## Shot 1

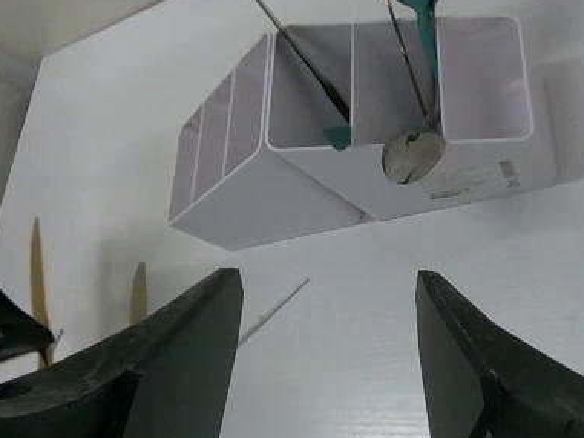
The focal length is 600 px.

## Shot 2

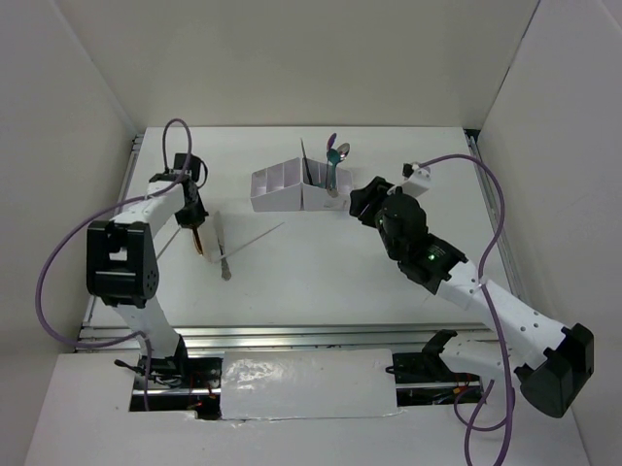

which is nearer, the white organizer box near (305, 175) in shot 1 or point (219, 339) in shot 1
point (219, 339) in shot 1
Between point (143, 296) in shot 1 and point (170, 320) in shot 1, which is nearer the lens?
point (170, 320) in shot 1
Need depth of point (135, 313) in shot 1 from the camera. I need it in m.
0.583
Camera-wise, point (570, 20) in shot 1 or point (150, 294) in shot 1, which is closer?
point (570, 20) in shot 1
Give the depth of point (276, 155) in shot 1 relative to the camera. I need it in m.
0.370
